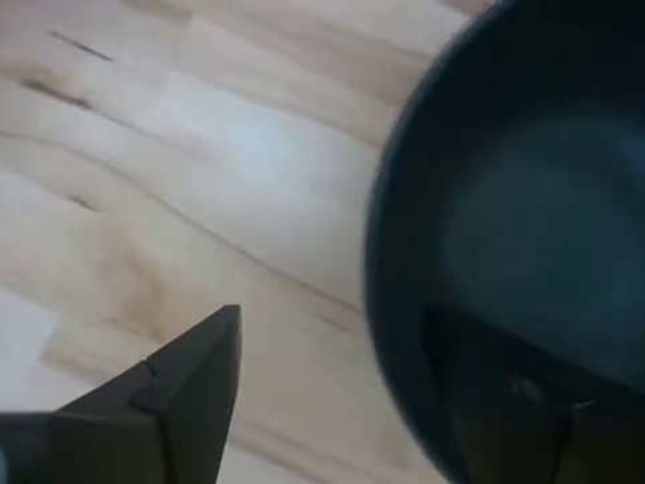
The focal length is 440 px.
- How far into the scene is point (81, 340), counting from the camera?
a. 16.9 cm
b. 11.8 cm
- a
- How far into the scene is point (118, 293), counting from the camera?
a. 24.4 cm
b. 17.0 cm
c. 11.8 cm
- b
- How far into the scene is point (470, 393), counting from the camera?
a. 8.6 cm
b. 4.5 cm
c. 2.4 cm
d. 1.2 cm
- a
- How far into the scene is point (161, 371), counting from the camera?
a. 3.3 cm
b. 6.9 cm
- b
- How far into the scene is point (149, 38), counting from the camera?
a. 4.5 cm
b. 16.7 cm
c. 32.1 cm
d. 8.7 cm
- b
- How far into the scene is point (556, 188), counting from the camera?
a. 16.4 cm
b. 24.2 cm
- a
